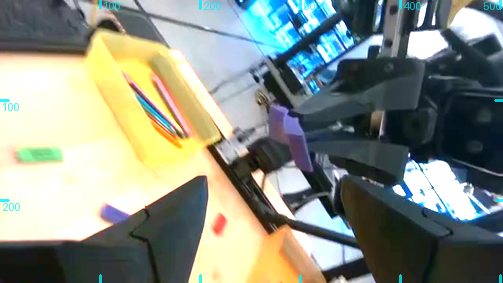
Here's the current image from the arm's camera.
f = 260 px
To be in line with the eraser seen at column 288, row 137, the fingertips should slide 0.4 inches to the right.
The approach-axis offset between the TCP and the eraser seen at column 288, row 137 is 1.5 inches.
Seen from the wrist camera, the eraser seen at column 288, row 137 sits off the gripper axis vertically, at 0.4 inches up.
